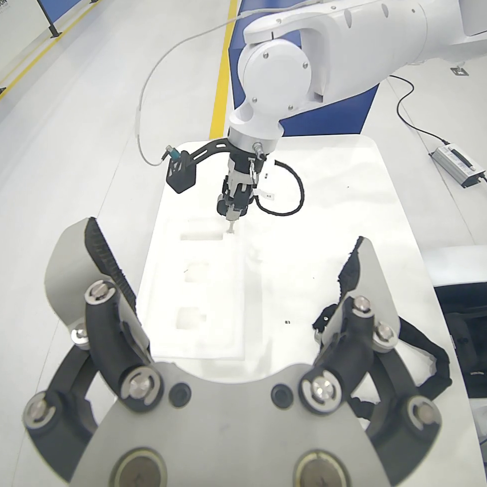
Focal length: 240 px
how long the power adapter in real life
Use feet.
~0.9 feet
